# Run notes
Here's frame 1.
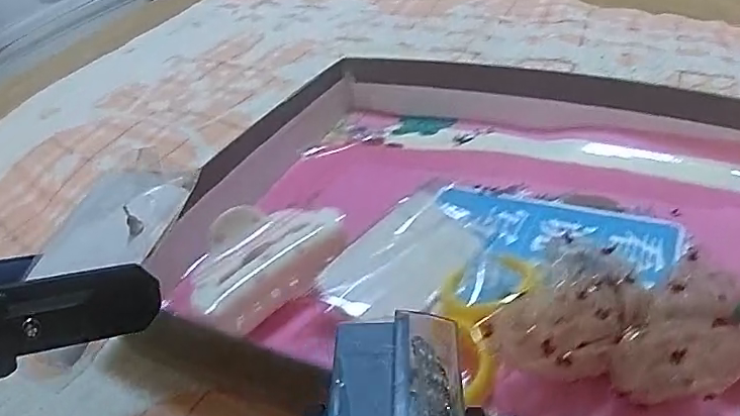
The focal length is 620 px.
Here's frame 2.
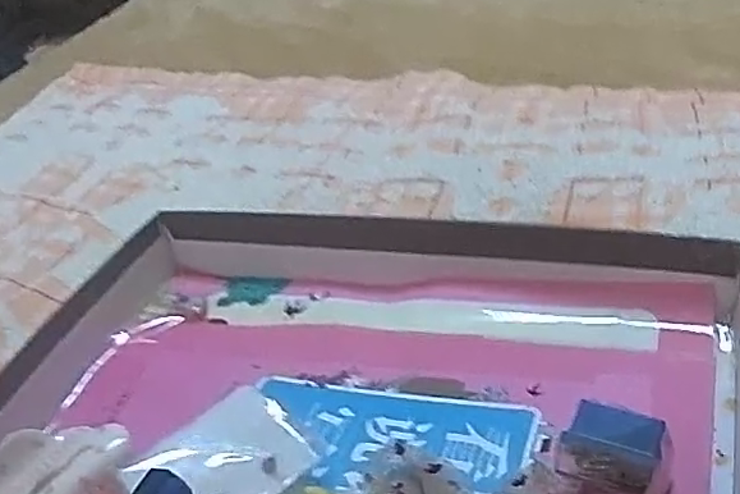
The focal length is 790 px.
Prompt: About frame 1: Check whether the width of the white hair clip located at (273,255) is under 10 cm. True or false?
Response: true

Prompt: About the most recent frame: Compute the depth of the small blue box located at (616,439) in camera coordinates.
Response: Close to 23.0 cm.

